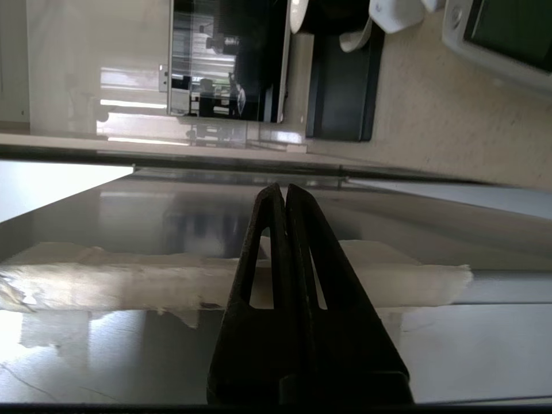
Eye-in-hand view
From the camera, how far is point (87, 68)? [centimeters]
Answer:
109.6 cm
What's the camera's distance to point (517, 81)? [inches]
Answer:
9.9 in
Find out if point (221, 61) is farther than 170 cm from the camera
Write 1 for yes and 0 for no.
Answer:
0
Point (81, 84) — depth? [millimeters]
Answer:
1104 mm
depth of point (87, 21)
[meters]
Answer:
1.064 m
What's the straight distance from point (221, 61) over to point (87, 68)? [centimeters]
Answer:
52.3 cm
